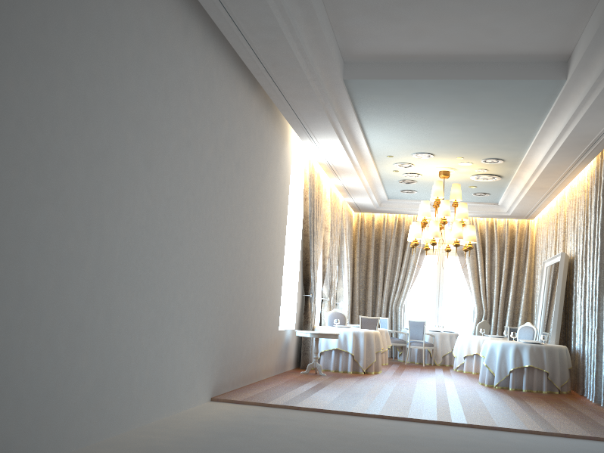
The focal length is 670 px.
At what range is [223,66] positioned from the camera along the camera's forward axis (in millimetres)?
8056

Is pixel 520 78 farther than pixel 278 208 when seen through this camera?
No

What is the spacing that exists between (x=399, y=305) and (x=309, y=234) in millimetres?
6454

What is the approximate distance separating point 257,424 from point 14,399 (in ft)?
9.72

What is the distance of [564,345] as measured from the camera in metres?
13.6

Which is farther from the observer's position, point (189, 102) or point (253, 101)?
point (253, 101)

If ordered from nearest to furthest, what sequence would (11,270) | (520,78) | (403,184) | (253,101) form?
1. (11,270)
2. (520,78)
3. (253,101)
4. (403,184)

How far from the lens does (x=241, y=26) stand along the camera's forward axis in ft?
23.2

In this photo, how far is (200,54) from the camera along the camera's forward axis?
727 cm

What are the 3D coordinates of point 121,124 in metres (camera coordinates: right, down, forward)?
(-1.50, -0.85, 5.56)

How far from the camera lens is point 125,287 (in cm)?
576

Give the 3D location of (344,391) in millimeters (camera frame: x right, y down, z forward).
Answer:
(628, 2425, 9851)

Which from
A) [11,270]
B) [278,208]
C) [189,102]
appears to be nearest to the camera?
[11,270]

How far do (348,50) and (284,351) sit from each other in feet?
18.8

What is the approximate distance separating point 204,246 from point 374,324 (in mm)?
8069

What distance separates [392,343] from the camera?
56.4 feet

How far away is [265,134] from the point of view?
1010 cm

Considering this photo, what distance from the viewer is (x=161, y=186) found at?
253 inches

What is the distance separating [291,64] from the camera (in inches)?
318

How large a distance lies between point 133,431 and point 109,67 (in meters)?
3.15

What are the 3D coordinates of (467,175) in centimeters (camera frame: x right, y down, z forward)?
(361, -112, 1465)

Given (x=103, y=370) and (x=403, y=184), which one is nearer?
(x=103, y=370)

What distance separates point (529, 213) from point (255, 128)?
409 inches
